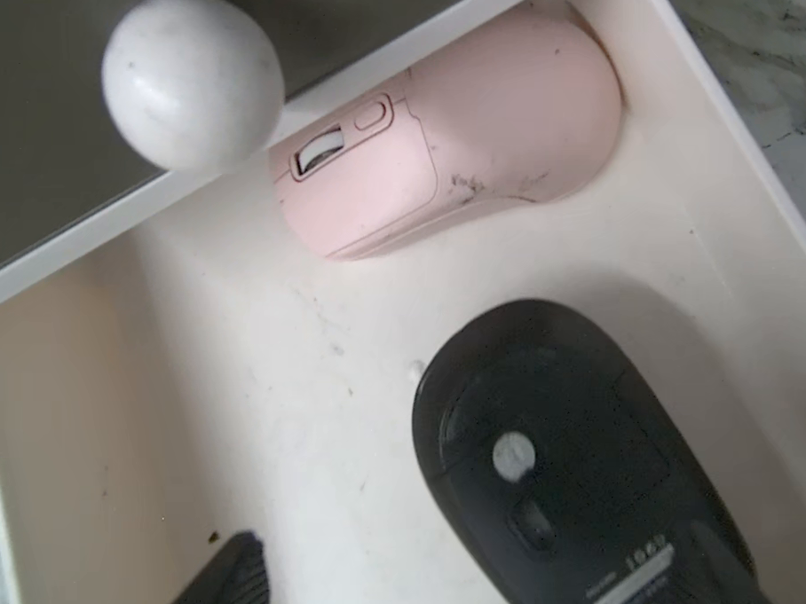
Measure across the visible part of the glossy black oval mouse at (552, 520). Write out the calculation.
Physical span ≈ 5.6 cm
Opposite edges: (484, 569), (679, 432)
Apparent span = sqrt((679 - 484)^2 + (569 - 432)^2) = 238 px
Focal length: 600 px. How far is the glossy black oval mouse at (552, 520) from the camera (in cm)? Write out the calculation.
Distance from the camera = focal length * physical span / apparent span = 600 * 5.6 / 238 = 14.1 cm
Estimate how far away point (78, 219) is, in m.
0.14
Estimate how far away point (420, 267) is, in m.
0.19
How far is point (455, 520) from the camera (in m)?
0.15
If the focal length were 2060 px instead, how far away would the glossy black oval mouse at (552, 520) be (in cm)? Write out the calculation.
Distance from the camera = focal length * physical span / apparent span = 2060 * 5.6 / 238 = 48.5 cm
